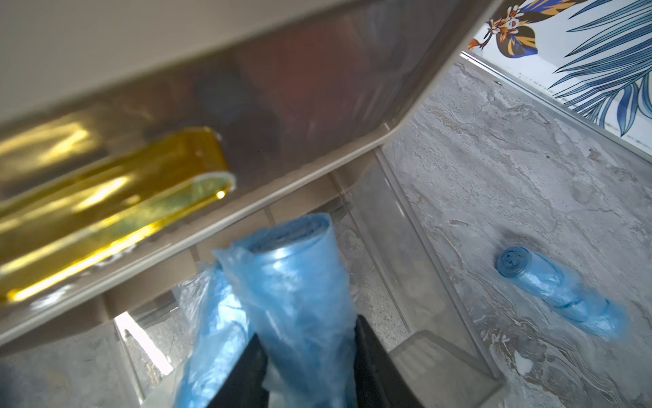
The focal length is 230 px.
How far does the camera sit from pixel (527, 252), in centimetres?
Roughly 23.6 cm.
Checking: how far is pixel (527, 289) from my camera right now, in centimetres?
Maybe 23.6 cm.
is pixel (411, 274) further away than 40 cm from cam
no
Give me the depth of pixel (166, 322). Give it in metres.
Maybe 0.214 m.
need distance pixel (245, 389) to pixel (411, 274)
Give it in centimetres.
The distance is about 23.0 cm.
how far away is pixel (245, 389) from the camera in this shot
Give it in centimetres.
6.0 cm, roughly.
